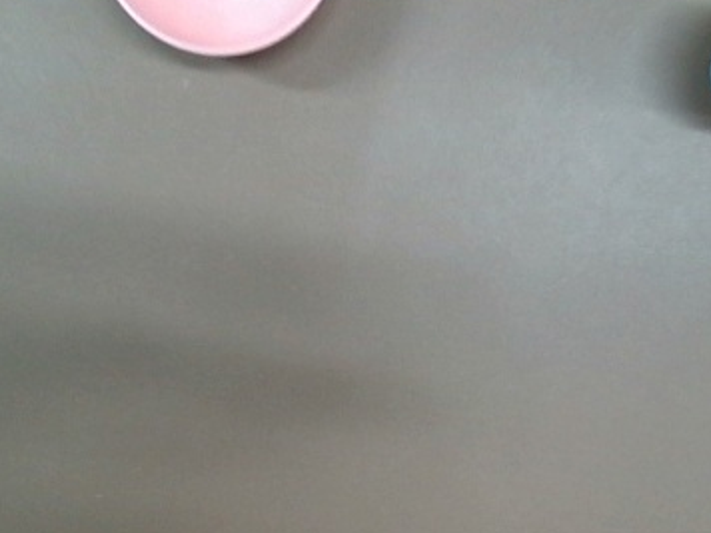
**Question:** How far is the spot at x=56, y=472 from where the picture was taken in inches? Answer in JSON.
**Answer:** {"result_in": 20.7}

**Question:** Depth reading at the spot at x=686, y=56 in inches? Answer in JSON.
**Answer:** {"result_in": 18.1}

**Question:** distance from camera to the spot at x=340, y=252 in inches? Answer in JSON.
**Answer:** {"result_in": 19.4}

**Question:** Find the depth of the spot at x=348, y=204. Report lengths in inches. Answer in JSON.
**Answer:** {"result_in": 19.3}

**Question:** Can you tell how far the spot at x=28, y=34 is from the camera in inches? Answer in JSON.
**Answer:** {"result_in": 19.9}

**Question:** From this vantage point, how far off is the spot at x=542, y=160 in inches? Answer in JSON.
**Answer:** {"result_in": 18.7}

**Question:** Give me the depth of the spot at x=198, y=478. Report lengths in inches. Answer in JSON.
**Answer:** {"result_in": 20.3}

